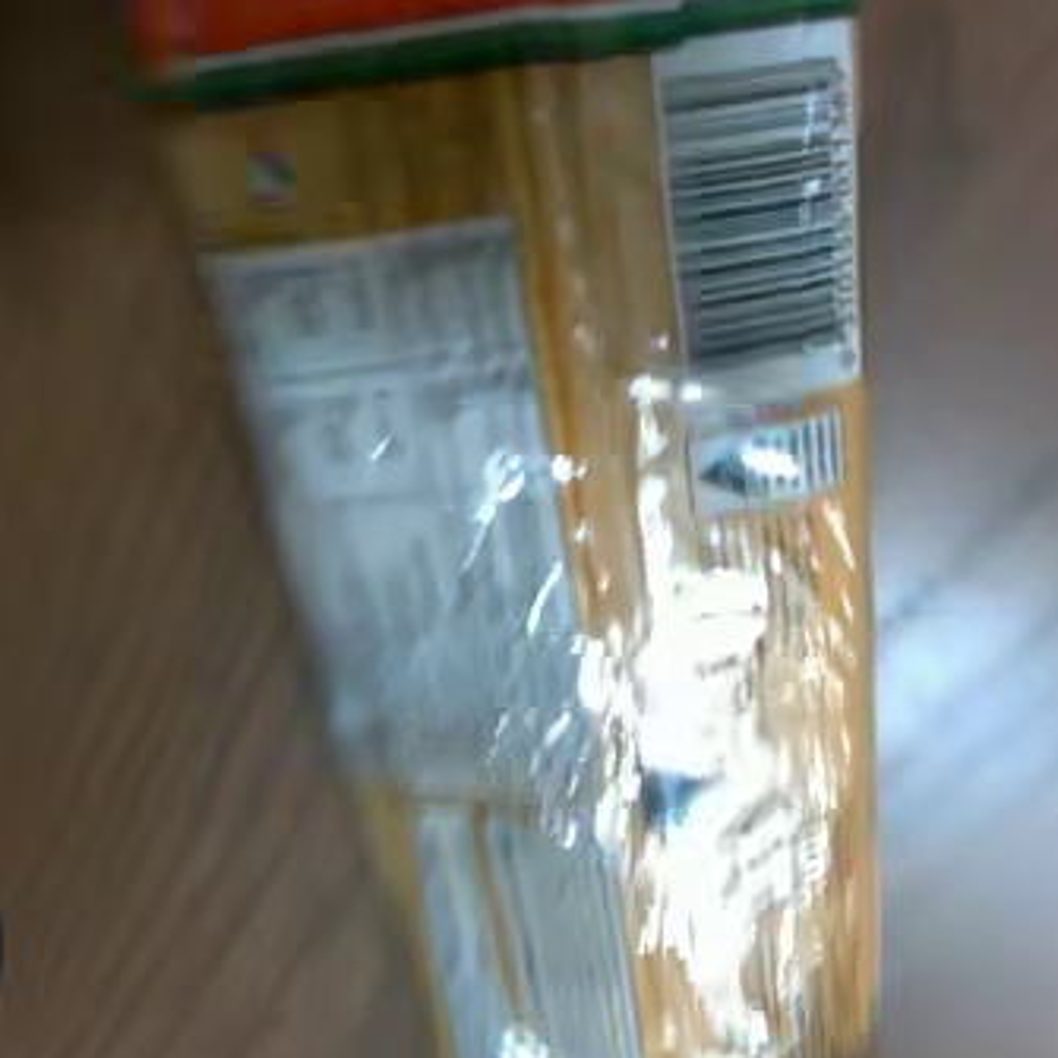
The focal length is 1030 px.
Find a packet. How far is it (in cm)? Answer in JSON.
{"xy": [519, 194], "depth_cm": 11.7}
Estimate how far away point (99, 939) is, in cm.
19.5
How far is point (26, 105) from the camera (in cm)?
13.7
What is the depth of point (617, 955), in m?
0.164
